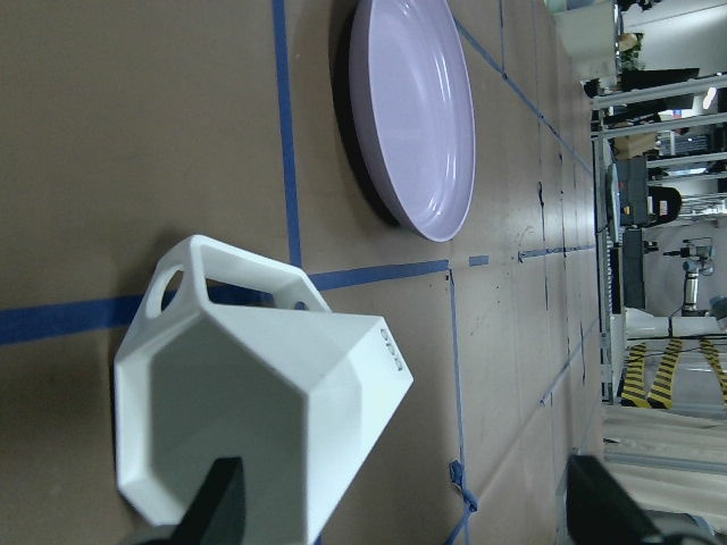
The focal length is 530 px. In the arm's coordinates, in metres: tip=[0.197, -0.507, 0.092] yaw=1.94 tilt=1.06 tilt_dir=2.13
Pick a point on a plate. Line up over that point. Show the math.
Plate: at (407, 68)
Going straight down, the gripper lands at: (349, 454)
Error right in the image ≈ 0.205 m
Error up in the image ≈ 0.226 m
Image right, in the arm's axes = (cos(yaw), sin(yaw)) = (cos(1.94), sin(1.94)) = (-0.361, 0.933)
Image up, in the arm's axes = (-sin(yaw), cos(yaw)) = (-0.933, -0.361)
Move = error right · image right + error up · image up = 0.205 · (-0.361, 0.933) + 0.226 · (-0.933, -0.361) = (-0.285, 0.110) m
Target = tip + move = (0.197, -0.507) + (-0.285, 0.110) = (-0.088, -0.397) m
Distance to move = √((-0.285)² + 0.110²) = 0.305 m
Lined up before moving (within 0.02 m)? 0.305 ≥ 0.02, so no
